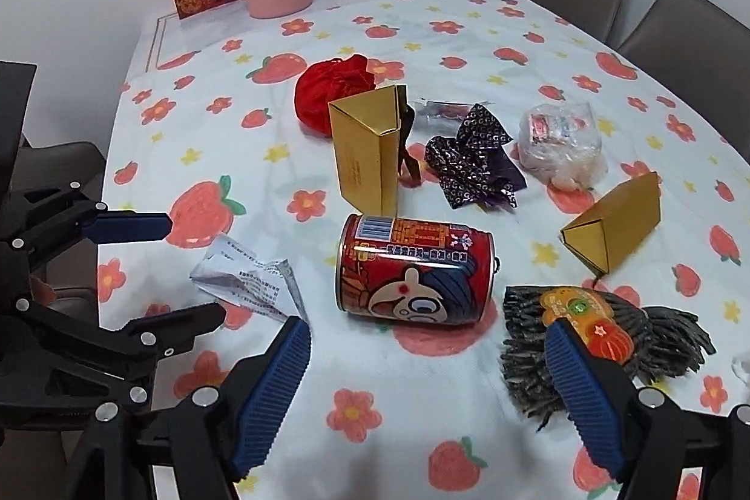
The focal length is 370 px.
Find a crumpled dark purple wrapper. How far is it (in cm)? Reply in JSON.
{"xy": [477, 167], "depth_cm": 30.3}
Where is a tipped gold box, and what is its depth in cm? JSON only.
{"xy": [616, 225], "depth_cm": 25.6}
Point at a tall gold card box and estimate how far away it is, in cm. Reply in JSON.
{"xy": [368, 152], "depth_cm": 23.5}
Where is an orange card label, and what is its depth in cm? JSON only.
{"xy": [604, 340], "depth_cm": 19.7}
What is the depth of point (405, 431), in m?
0.20
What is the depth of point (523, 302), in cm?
22.6
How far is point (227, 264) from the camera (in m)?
0.23
